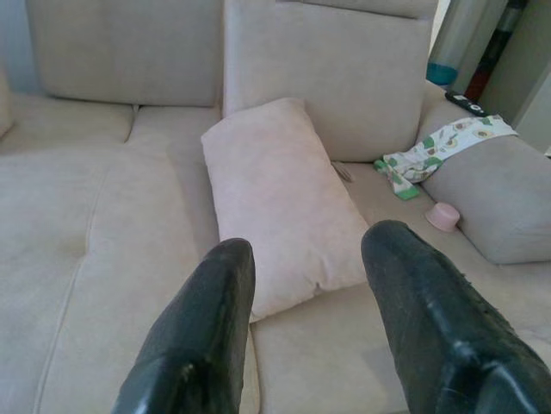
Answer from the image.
Seen from the camera, pixel (350, 41) lies at a depth of 928 mm.
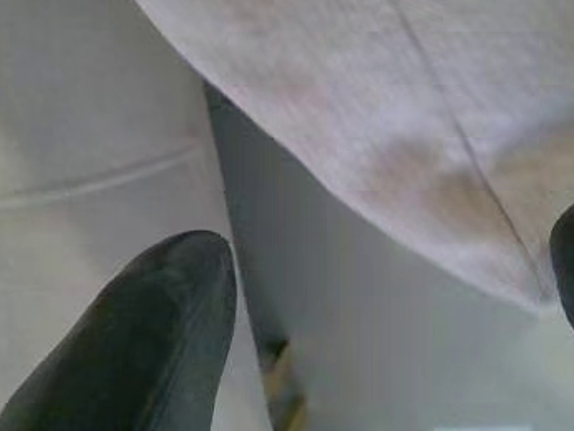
Seen from the camera, pixel (539, 267) lies at a depth of 113 mm.
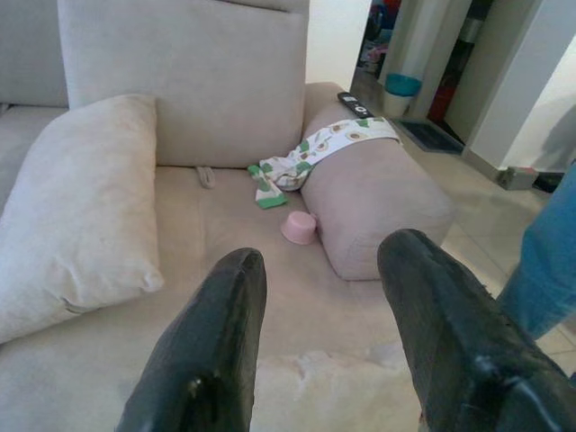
Seen from the camera, pixel (516, 312) lies at a depth of 955 mm.
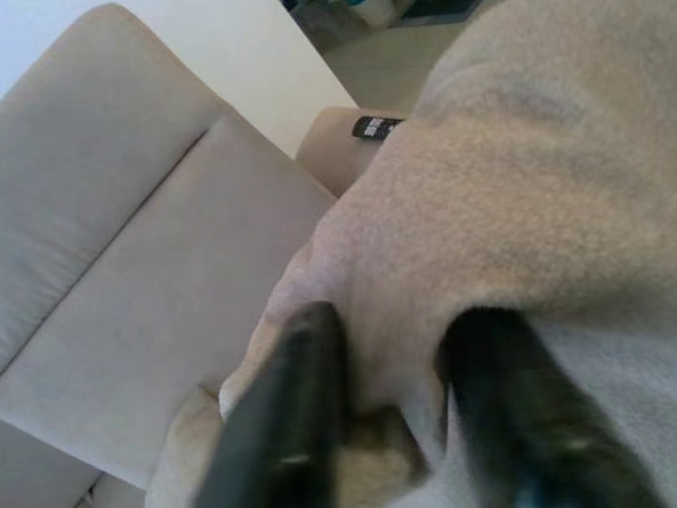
Seen from the camera, pixel (531, 145) lies at a depth of 82 mm.
